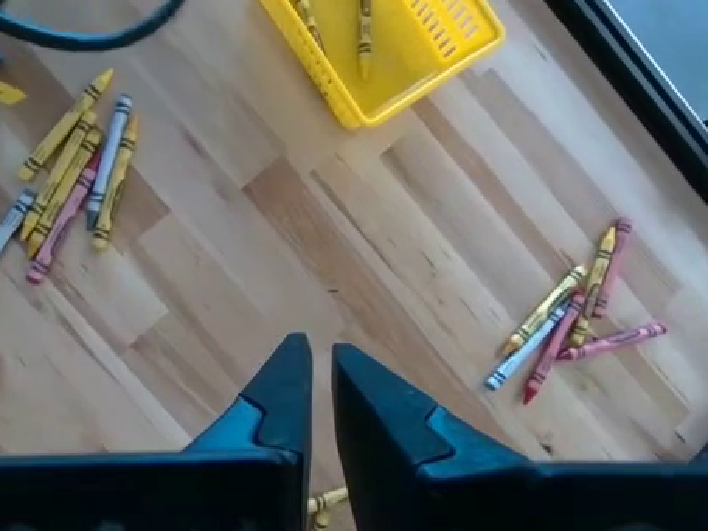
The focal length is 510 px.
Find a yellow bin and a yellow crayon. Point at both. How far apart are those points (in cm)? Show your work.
Yellow bin: pixel (437, 30), depth ≈ 35.0 cm
Yellow crayon: pixel (56, 134), depth ≈ 32.1 cm
Difference across the image ≈ 26.5 cm
Depth difference = 35.0 − 32.1 = 2.9 cm
Total distance = √(difference across the image² + depth difference²) = √(26.5² + 2.9²) = 26.7 cm
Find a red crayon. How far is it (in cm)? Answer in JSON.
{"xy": [623, 225], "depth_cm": 38.0}
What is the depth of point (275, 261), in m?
0.344
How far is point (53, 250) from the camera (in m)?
0.320
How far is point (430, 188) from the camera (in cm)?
36.2
